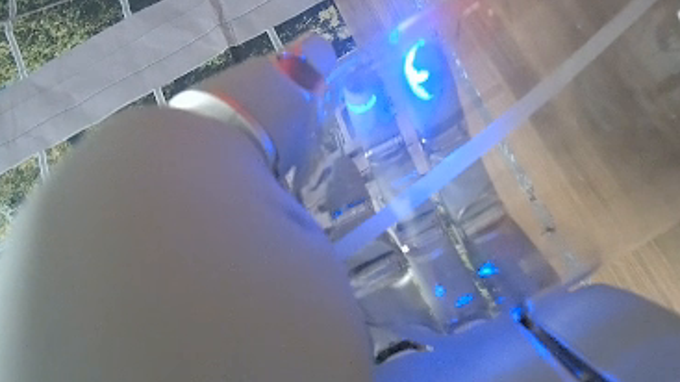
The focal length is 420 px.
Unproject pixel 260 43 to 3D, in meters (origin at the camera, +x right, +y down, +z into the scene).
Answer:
(-0.122, -0.214, 0.729)

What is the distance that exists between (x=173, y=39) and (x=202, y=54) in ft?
0.223

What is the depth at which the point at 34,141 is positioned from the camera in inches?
29.03

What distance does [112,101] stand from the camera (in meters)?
0.739

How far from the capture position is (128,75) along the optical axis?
29.82 inches

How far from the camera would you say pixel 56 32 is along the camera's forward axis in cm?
84.3

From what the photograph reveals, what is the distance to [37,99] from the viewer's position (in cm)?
77.7

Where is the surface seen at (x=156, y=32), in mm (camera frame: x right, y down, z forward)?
(-303, -240, 787)

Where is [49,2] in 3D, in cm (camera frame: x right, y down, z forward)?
(-52.4, -30.8, 88.5)

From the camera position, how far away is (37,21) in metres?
0.869

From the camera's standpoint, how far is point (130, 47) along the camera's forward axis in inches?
30.88

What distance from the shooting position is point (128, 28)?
80.6 centimetres

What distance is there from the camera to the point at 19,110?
775mm
